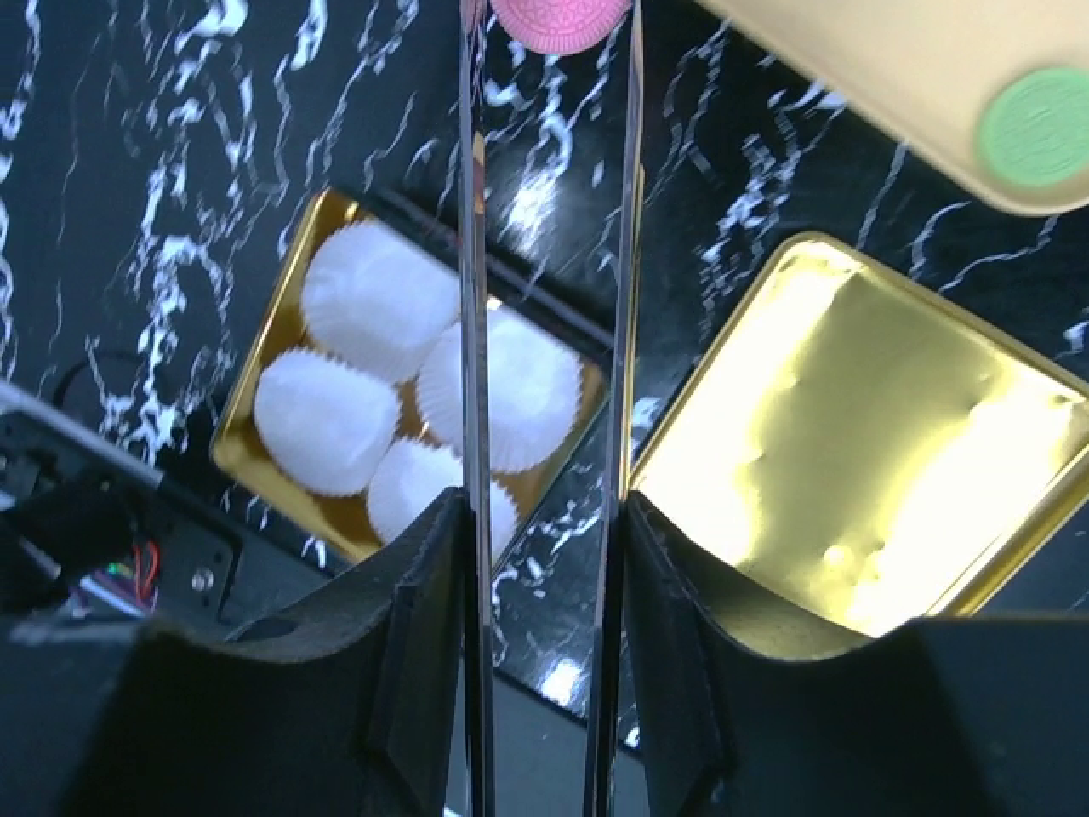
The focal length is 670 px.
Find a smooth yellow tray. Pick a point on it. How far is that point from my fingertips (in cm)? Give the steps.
Where the fingertips would meet: at (543, 502), depth: about 14.9 cm
Smooth yellow tray: at (868, 450), depth: about 32.3 cm
Ahead = object depth - fingertip depth = 32.3 - 14.9 = 17.4 cm
Right of the fingertips: about 15.6 cm
Down from the fingertips: about -0.3 cm
Distance = sqrt(ahead^2 + right^2 + down^2) = sqrt(17.4^2 + 15.6^2 + (-0.3)^2) = 23.4 cm
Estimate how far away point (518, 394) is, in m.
0.33
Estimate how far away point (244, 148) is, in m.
0.37
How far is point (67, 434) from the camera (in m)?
0.46
